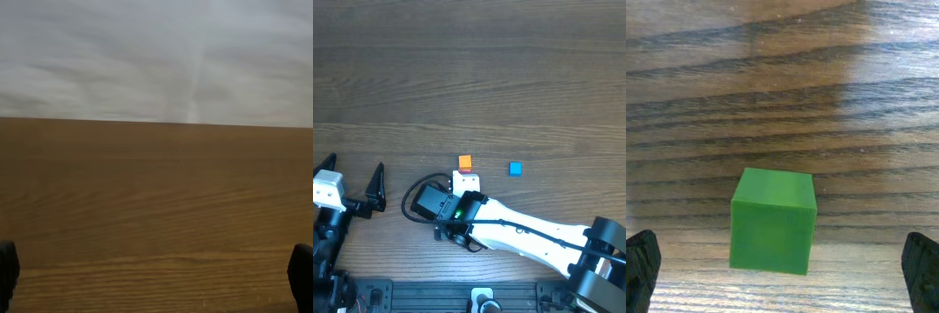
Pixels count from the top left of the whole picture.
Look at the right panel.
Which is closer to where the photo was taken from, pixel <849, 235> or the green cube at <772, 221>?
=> green cube at <772, 221>
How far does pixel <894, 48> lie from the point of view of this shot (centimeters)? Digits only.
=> 9.3
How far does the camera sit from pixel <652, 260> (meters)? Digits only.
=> 0.095
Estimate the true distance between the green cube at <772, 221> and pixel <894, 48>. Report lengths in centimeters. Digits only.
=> 6.8
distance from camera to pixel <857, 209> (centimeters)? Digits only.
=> 11.3
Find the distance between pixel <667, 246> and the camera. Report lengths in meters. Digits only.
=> 0.122
